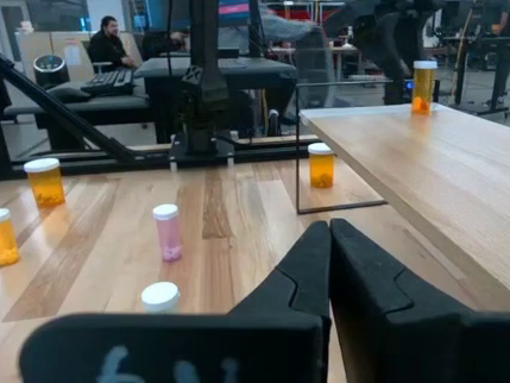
Operator here: in the gripper camera, should I jog up or down to aim at the white cap at [161, 294]? -> down
Left or right of the gripper: the white cap at [161, 294]? -> left
How far ahead of your fingertips is the pink bottle at [165, 211], counting only the way the gripper faces? -> 0.284 meters
How far should the end effector advance along its axis to be level with the white cap at [161, 294]? -> 0.138 meters
How far do the fingertips need to slide left or right to match up with the pink bottle at [165, 211]? -> left 0.150 meters
